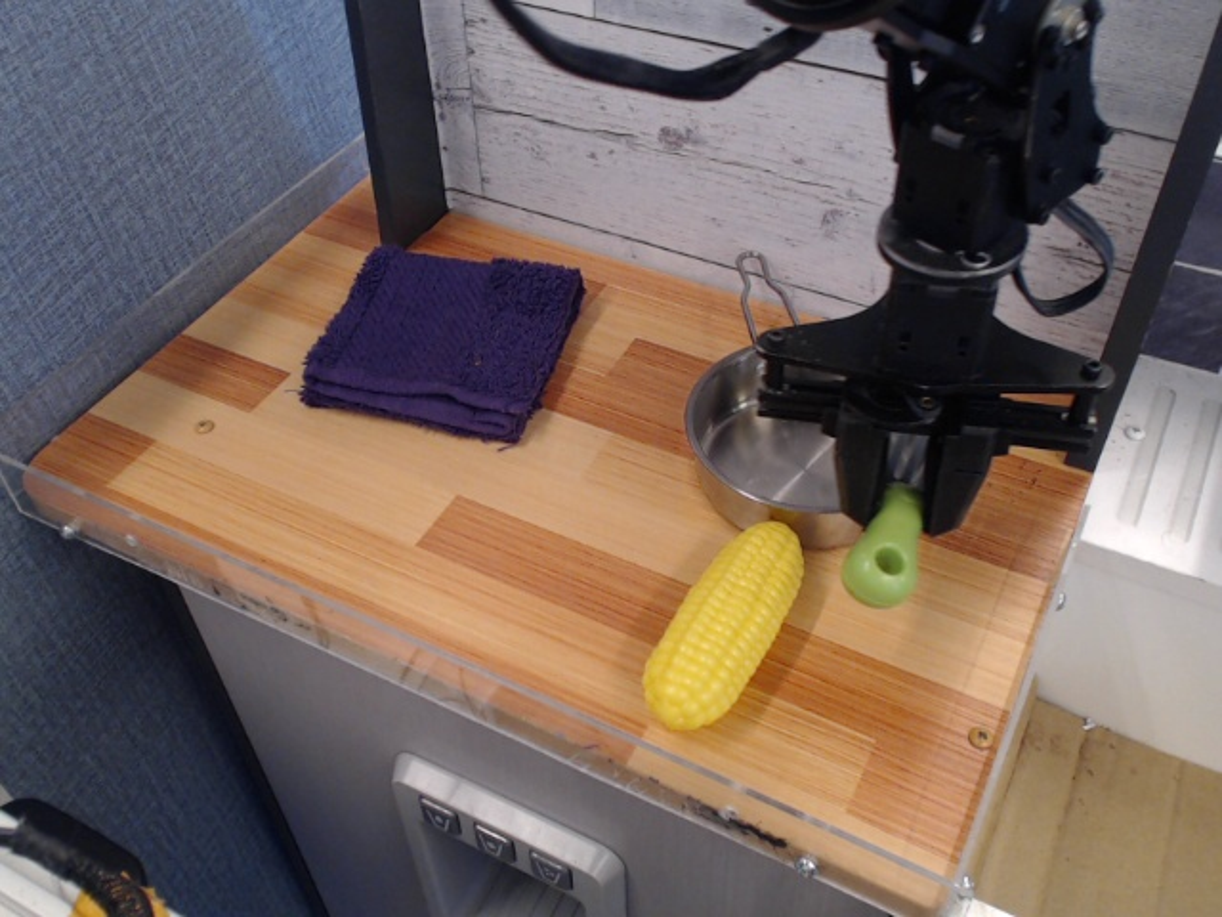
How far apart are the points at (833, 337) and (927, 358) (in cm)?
3.3
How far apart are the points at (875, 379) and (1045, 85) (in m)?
0.10
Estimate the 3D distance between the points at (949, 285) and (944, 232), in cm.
1.4
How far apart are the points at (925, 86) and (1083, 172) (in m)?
0.05
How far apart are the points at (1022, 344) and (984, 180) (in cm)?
7.8
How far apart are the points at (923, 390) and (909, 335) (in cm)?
1.9
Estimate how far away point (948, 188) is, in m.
0.30
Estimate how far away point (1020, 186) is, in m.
0.29
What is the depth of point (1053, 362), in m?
0.34
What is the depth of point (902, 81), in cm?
29.9
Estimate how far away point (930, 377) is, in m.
0.34
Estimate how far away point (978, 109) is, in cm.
29.6
